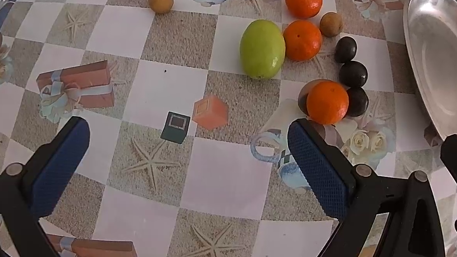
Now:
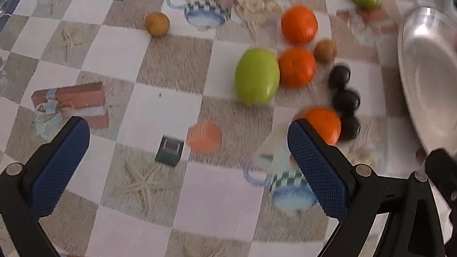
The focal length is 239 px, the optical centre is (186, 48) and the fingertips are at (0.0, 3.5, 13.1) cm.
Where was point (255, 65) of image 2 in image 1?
[260, 39]
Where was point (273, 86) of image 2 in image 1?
[278, 59]
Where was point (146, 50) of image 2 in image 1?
[150, 28]
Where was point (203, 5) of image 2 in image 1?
out of view
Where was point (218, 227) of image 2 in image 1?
[225, 206]
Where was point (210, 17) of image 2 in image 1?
out of view
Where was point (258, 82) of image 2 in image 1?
[263, 56]
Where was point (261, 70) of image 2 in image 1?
[267, 44]
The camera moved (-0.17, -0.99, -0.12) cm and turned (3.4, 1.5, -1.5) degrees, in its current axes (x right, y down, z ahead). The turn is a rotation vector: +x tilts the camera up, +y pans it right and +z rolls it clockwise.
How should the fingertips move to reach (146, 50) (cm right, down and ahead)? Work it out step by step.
Match in image 1: (150, 28)
Lens distortion: small
Corrected for the turn = (150, 28) rotated by (-3.4, -1.5, 1.5) degrees = (144, 41)
Parallax in y = 41 - 50 = -9 px, too small to triangulate
Depth by eye ≈ 25.0 cm
Right of the camera = (x - centre x) × depth / focal length = (146 - 186) × 25.0 / 239 = -4.2 cm
Down from the camera = (y - centre y) × depth / focal length = (50 - 48) × 25.0 / 239 = 0.2 cm
Offset = (right, down, depth) - fingertips = (-4.2, 0.2, 25.0) - (0.0, 3.5, 13.1) = (-4.2, -3.3, 11.9) cm
Would the fingertips close on that exact spot? no
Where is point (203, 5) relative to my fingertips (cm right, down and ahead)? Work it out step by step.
Match in image 1: out of view, so can't triangulate
Depth by eye ≈ 27.4 cm
Right of the camera = (x - centre x) × depth / focal length = (203 - 186) × 27.4 / 239 = 1.9 cm
Down from the camera = (y - centre y) × depth / focal length = (5 - 48) × 27.4 / 239 = -4.9 cm
Offset = (right, down, depth) - fingertips = (1.9, -4.9, 27.4) - (0.0, 3.5, 13.1) = (1.9, -8.4, 14.3) cm
Would the fingertips close on that exact spot? no
